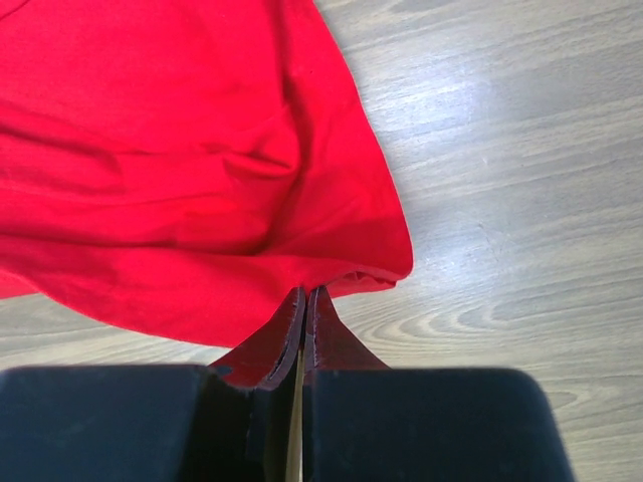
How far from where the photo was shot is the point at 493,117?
0.251 m

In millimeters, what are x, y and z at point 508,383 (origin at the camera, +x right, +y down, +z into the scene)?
(15, 12, 33)

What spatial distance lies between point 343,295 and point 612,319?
0.187 metres

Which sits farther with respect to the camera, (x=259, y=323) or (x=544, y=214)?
(x=259, y=323)

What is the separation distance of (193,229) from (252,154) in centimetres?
6.9

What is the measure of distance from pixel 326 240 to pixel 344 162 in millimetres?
55

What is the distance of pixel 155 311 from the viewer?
0.968 ft

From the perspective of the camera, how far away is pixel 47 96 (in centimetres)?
27.2

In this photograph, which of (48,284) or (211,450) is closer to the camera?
(211,450)

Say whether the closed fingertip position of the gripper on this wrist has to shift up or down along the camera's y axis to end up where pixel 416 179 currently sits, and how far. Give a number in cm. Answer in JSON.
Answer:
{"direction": "up", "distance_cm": 6.2}

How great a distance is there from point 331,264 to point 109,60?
203 mm

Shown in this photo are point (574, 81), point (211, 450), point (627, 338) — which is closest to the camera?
point (211, 450)

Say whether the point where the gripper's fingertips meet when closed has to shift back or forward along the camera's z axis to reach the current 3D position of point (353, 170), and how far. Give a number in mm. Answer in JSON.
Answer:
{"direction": "forward", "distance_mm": 114}

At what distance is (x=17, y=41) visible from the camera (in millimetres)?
266

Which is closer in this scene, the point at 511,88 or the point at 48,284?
the point at 511,88

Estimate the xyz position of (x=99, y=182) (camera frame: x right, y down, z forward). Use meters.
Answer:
(-0.157, -0.043, 0.277)

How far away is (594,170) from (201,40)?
26.5 cm

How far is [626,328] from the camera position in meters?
0.272

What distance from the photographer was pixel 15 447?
0.030 meters

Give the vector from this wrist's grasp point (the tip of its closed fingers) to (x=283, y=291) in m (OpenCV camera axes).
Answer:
(-0.023, 0.015, 0.135)

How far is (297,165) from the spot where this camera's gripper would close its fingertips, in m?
0.132

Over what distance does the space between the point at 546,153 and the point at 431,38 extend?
0.103 meters

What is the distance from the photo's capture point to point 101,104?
0.880 feet

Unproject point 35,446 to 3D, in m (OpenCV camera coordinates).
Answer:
(-0.022, 0.016, 0.030)

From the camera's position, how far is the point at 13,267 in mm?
287

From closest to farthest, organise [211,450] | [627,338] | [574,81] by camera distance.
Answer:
[211,450] < [574,81] < [627,338]

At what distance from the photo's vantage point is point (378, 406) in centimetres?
3.2
